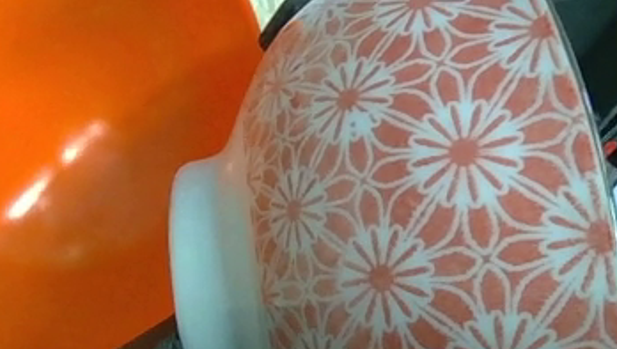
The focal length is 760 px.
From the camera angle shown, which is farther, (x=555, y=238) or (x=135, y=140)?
(x=135, y=140)

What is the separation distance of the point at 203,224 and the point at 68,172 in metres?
0.090

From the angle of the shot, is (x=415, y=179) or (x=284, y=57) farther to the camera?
(x=284, y=57)

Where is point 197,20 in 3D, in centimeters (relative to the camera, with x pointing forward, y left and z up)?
(20.0, 2.7, 3.9)

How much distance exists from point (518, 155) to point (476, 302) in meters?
0.018

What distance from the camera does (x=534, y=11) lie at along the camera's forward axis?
0.313ft

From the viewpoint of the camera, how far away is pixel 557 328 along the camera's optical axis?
8.3cm

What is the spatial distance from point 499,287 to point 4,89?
140 mm

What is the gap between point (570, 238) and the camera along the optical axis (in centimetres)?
8.4

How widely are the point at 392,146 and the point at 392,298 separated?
0.060ft

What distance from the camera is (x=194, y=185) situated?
116 millimetres

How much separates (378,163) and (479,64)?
18 millimetres

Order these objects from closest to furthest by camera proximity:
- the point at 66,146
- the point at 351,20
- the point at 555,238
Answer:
1. the point at 555,238
2. the point at 351,20
3. the point at 66,146

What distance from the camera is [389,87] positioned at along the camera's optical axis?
0.316 ft

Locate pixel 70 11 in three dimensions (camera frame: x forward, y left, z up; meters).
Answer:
(0.191, 0.054, 0.038)

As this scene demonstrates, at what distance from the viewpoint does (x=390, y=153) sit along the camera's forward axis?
93mm

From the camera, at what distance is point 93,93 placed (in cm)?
19.8

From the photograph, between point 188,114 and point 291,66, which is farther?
point 188,114

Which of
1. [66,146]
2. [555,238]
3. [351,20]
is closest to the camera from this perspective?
[555,238]

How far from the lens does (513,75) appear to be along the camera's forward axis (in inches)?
3.62

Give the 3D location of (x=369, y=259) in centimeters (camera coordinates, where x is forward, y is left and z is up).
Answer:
(9.1, -0.8, -1.0)

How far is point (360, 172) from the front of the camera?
9.4 cm
